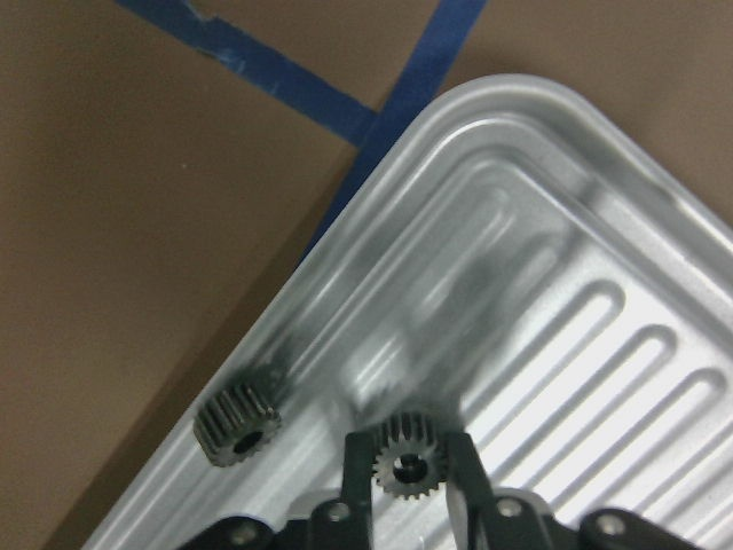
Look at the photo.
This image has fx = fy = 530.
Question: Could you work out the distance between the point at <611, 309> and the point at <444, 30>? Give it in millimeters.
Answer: 86 millimeters.

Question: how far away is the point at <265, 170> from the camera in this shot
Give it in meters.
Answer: 0.14 meters.

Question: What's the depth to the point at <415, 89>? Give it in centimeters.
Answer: 13 centimeters.

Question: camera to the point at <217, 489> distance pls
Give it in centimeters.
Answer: 16 centimeters.

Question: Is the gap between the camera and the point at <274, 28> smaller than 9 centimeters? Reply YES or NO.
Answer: NO.

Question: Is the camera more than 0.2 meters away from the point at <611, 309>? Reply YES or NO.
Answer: NO.

